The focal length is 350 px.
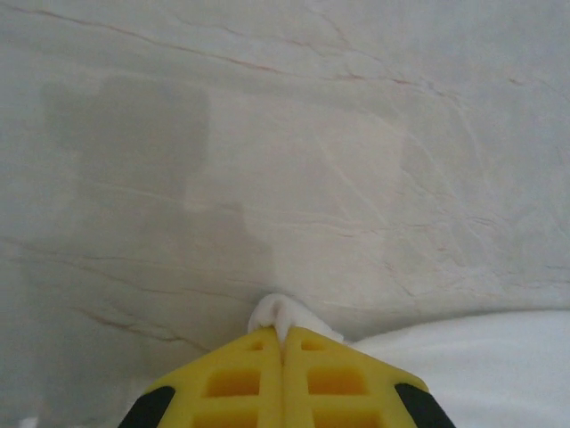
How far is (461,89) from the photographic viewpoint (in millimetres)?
104

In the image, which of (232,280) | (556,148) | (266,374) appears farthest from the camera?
(556,148)

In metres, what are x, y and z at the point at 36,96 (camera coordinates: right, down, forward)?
(-0.047, -0.023, 0.067)

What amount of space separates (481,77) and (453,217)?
44 mm

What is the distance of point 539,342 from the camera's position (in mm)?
146

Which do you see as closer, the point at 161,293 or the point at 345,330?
the point at 161,293

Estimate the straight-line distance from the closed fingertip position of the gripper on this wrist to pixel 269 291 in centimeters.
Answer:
1.5

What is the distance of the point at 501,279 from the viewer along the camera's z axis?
0.13 m

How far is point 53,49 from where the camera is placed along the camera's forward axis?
0.218ft

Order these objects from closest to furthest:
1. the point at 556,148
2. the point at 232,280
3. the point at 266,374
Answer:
the point at 266,374 → the point at 232,280 → the point at 556,148

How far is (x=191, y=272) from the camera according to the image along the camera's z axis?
0.09 metres

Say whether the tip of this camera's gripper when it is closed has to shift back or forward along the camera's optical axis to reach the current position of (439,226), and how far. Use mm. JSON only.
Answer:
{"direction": "forward", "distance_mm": 19}

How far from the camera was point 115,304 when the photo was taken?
81mm

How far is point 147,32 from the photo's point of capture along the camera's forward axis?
71 mm

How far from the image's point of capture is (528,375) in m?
0.15

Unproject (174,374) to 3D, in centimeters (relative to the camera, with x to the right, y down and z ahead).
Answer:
(-2.1, 3.1, 6.8)

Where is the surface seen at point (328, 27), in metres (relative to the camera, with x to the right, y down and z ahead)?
(0.012, -0.046, 0.085)

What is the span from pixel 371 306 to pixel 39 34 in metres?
0.11

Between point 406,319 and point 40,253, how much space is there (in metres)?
0.10

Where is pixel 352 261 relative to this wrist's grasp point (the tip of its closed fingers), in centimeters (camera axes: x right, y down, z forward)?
(2.0, -2.2, 1.0)

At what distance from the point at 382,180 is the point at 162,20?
6.8 centimetres

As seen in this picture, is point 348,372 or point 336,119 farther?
point 336,119

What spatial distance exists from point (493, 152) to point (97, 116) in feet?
0.38

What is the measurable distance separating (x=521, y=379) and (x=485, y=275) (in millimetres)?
60

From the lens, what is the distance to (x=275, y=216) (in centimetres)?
9.1

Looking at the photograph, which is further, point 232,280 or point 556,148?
point 556,148

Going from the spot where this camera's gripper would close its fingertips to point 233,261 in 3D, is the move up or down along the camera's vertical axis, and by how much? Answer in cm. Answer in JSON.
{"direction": "up", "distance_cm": 2.3}
